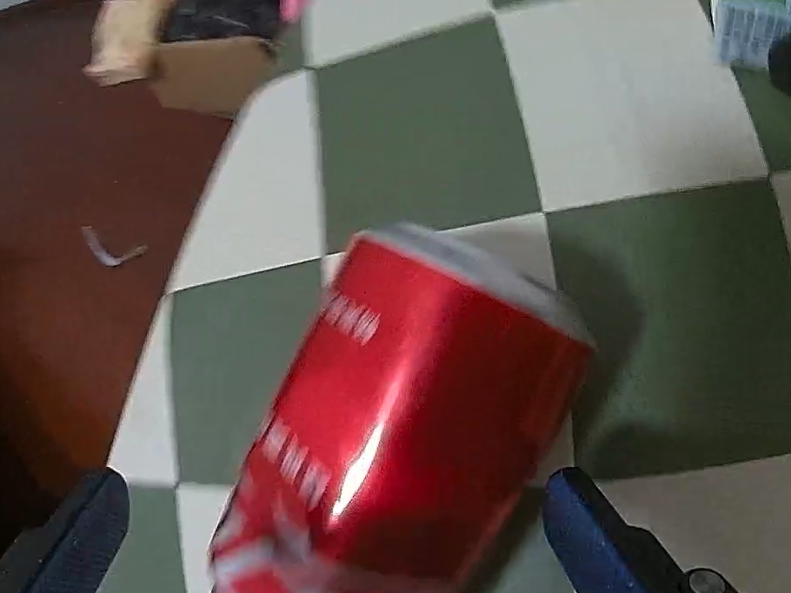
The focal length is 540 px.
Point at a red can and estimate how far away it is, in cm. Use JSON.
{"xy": [432, 381], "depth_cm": 9.4}
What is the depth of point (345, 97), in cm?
17.6
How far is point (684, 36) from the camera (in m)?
0.118
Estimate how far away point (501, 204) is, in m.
0.145
